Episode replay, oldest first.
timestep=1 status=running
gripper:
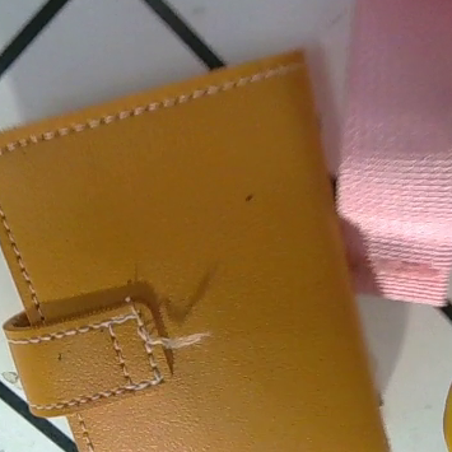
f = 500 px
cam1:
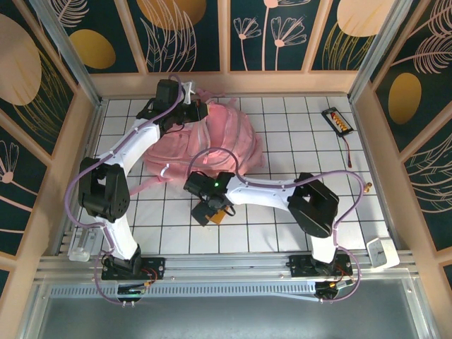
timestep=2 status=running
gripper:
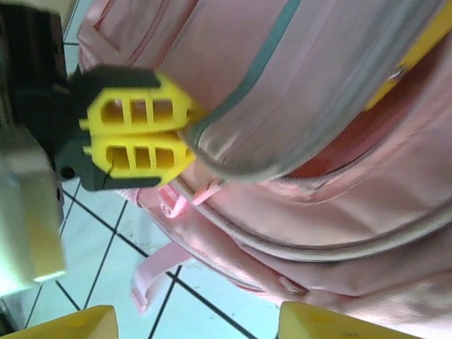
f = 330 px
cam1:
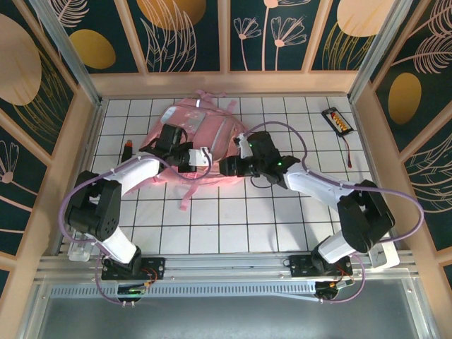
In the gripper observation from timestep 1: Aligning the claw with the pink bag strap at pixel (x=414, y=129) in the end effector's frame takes 5.4 centimeters right and 3.8 centimeters up.
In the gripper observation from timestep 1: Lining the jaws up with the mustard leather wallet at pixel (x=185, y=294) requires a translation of 0.2 centimeters left and 0.8 centimeters up.
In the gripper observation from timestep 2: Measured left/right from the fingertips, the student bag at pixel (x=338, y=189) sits 6.3 centimeters right.
